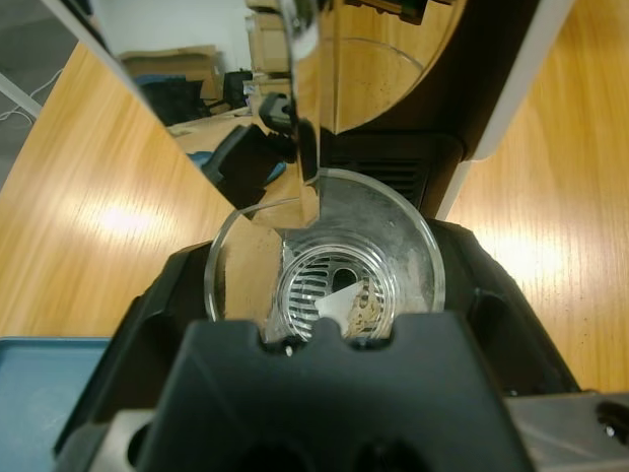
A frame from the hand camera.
Input: what is distance between pixel <27, 429> and the black drip tray at <415, 170>
A) 505 millimeters B) 306 millimeters C) 833 millimeters D) 185 millimeters
Output: B
Input: Between pixel <562, 265> and pixel <39, 84>, what's closest to the camera?
A) pixel <39, 84> B) pixel <562, 265>
Output: B
Input: I'd like the distance from the camera to the black drip tray at <415, 170>.
A) 69 millimeters B) 98 millimeters
Output: B
Input: From the camera, how far is pixel <131, 172>?
A) 134 millimeters B) 577 millimeters C) 278 millimeters D) 1199 millimeters
Output: C
Input: So how far away from us is pixel <69, 239> in this picture?
A) 925 millimeters B) 264 millimeters C) 1730 millimeters D) 494 millimeters
Output: B
